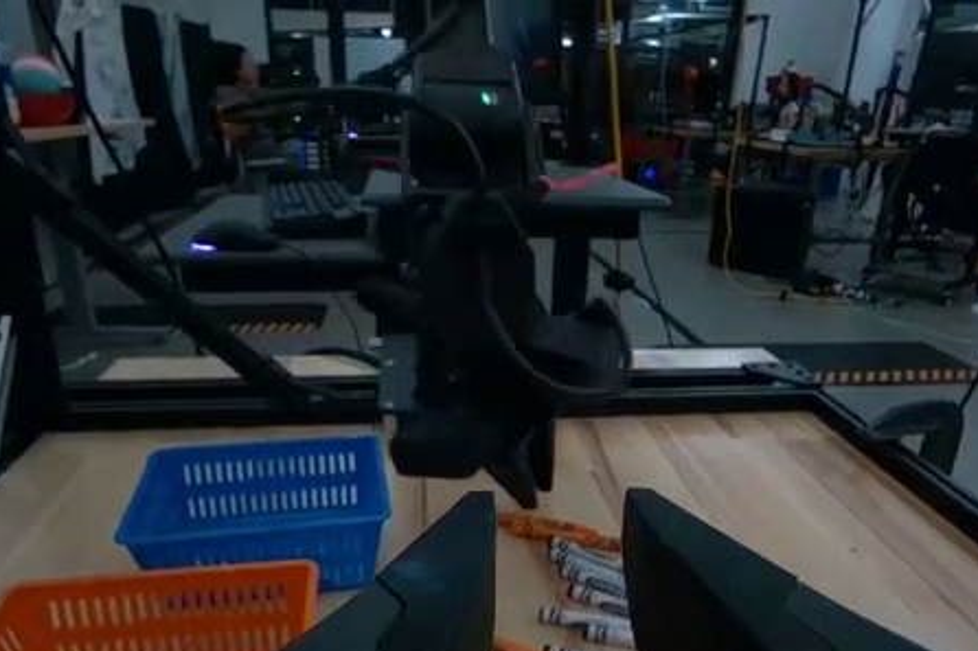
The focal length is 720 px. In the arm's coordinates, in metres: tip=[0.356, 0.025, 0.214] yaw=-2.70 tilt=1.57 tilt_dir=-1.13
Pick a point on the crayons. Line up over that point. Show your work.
Crayons: pixel (584, 614)
Going straight down, the gripper lands: below the picture
Offset right in the picture ≈ 0.054 m
Offset up in the picture ≈ 0.253 m
Picture right, in the arm's axes = (cos(yaw), sin(yaw)) = (cos(-2.70), sin(-2.70)) = (-0.904, -0.427)
Picture up, in the arm's axes = (-sin(yaw), cos(yaw)) = (0.427, -0.904)
Move = offset right × picture right + offset up × picture up = 0.054 × (-0.904, -0.427) + 0.253 × (0.427, -0.904) = (0.059, -0.252) m
New position = tip + move = (0.356, 0.025) + (0.059, -0.252) = (0.415, -0.227) m
Length of the move = √(0.059² + (-0.252)²) = 0.259 m
Lined up before moving (within 0.02 m)? 0.259 ≥ 0.02, so no
